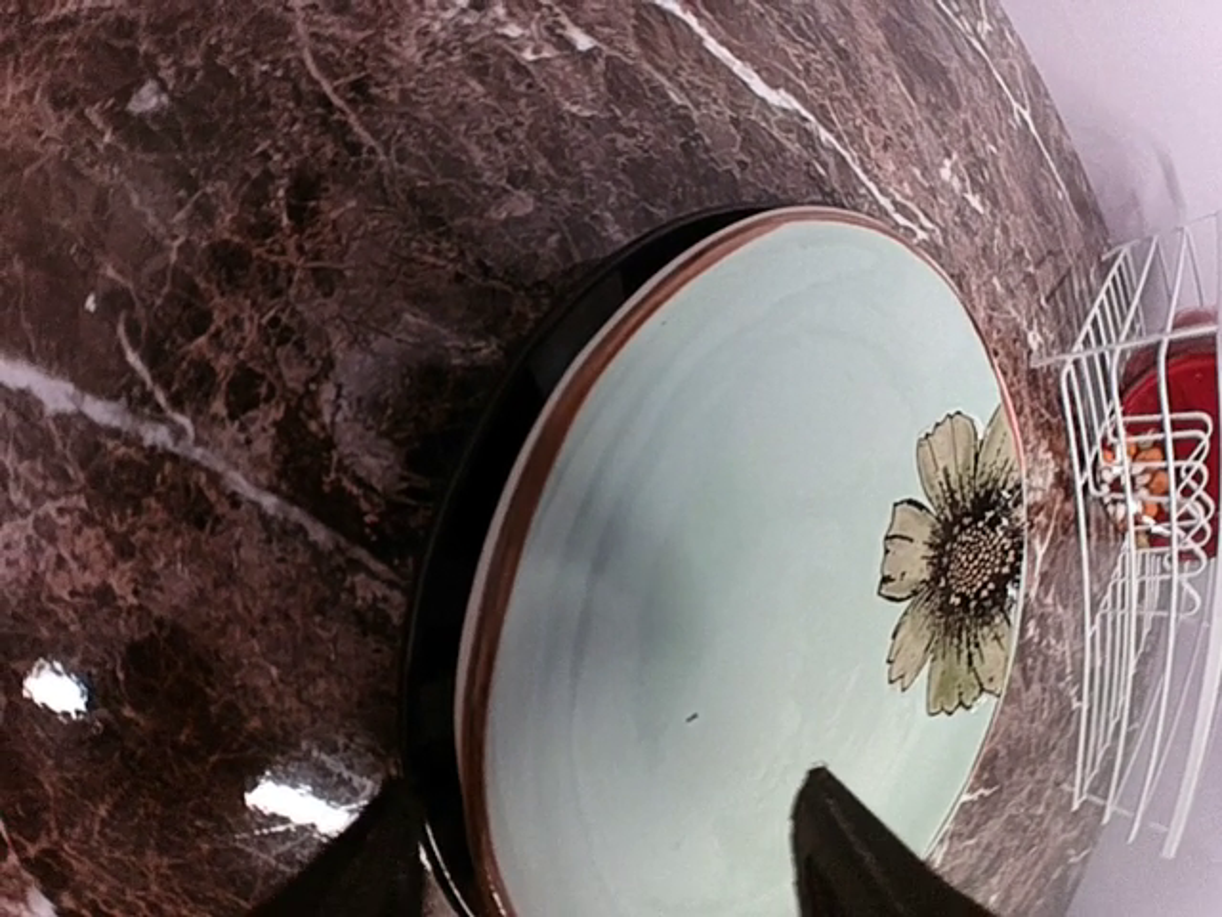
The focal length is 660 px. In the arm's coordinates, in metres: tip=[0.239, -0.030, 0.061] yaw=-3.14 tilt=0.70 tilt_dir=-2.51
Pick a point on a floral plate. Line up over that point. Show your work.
Floral plate: at (764, 554)
Where the gripper would land: (575, 783)
Error right in the image ≈ 0.053 m
Error up in the image ≈ 0.032 m
Image right, in the arm's axes = (cos(yaw), sin(yaw)) = (cos(-3.14), sin(-3.14)) = (-1.000, -0.002)
Image up, in the arm's axes = (-sin(yaw), cos(yaw)) = (0.002, -1.000)
Move = error right × image right + error up × image up = 0.053 × (-1.000, -0.002) + 0.032 × (0.002, -1.000) = (-0.053, -0.032) m
New position = tip + move = (0.239, -0.030) + (-0.053, -0.032) = (0.186, -0.062) m
Length of the move = √((-0.053)² + (-0.032)²) = 0.062 m
Lined up before moving (within 0.02 m)? 0.062 ≥ 0.02, so no
